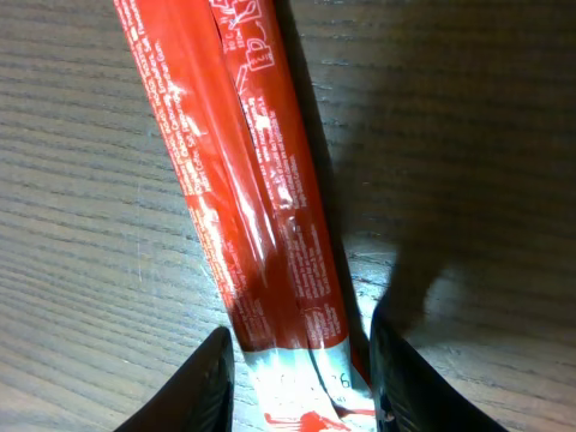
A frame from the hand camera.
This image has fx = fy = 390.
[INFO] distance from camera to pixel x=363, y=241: 8.7 centimetres.
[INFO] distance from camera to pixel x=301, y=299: 8.7 centimetres.
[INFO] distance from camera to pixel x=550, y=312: 8.1 centimetres.
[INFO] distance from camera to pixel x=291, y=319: 8.9 centimetres.
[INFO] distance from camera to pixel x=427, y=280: 8.6 centimetres.
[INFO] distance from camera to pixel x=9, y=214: 11.8 centimetres.
